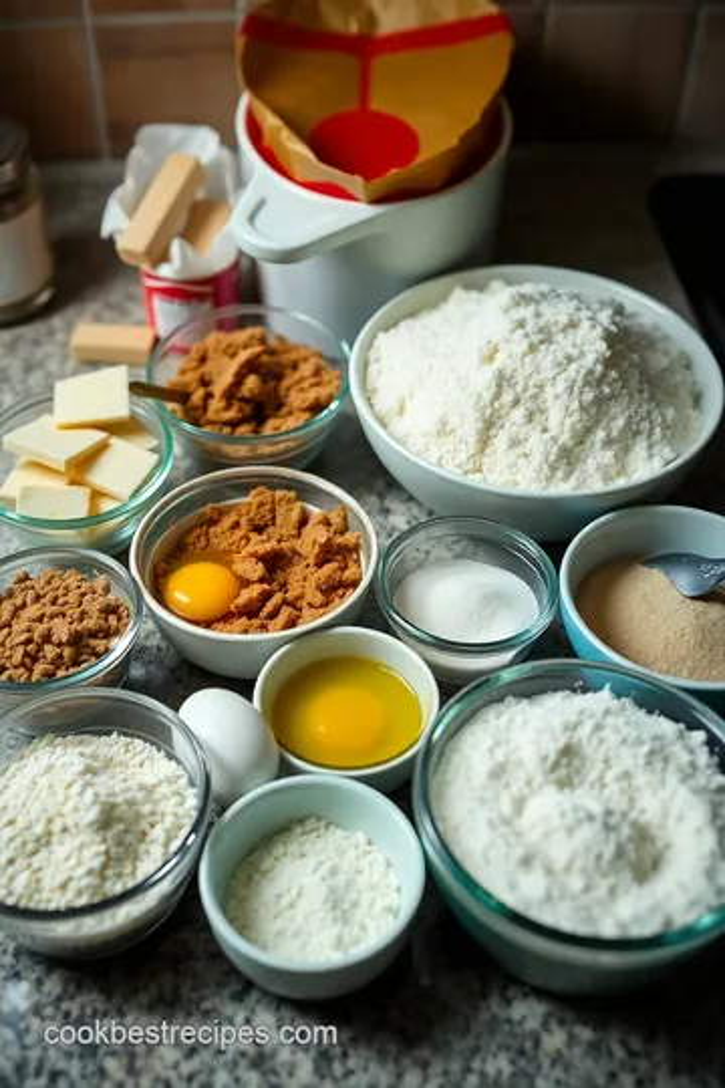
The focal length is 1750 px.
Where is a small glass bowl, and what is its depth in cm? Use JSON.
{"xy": [252, 444], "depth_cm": 90.1}
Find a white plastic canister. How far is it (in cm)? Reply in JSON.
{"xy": [359, 236], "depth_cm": 92.2}
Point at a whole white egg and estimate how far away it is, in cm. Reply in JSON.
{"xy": [232, 742], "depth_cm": 76.4}
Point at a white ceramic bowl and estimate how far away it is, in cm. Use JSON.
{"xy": [190, 514], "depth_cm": 87.6}
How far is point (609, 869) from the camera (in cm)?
71.2
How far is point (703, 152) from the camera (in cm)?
111.8
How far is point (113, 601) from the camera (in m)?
0.833
